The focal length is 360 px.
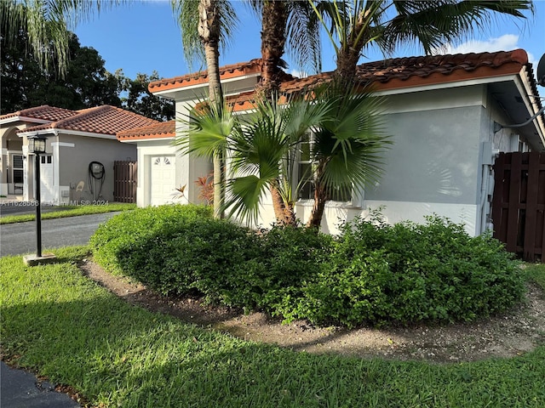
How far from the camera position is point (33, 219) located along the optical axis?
40.7 feet

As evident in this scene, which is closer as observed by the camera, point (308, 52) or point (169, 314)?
point (169, 314)

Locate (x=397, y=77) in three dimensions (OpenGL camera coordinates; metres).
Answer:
(2.26, 2.29, -6.46)

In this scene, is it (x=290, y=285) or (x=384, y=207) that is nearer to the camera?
(x=290, y=285)

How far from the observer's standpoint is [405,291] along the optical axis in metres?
3.94

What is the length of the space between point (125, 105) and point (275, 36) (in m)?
32.3

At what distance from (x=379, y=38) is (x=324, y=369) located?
6938 millimetres

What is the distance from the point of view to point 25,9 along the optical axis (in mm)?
4652

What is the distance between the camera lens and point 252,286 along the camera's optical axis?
4.41 metres

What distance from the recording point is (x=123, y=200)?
18062 mm

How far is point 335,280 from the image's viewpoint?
4203 millimetres

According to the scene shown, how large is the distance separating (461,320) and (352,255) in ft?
4.82

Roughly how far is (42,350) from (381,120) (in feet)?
21.4

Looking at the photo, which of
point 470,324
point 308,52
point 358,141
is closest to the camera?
point 470,324

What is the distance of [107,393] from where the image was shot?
2.89 metres

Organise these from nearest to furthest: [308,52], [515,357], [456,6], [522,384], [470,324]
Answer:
[522,384], [515,357], [470,324], [456,6], [308,52]

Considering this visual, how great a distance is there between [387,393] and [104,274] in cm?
525

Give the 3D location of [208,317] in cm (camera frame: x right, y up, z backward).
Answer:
(-81, -144, -452)

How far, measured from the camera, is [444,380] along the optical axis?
2.98 meters

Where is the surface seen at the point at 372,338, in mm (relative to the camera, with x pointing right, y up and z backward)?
(1103, -1489, -3936)

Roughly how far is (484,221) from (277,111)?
4.73 meters

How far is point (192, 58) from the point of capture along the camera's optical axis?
8.16m

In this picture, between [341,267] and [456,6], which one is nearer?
[341,267]
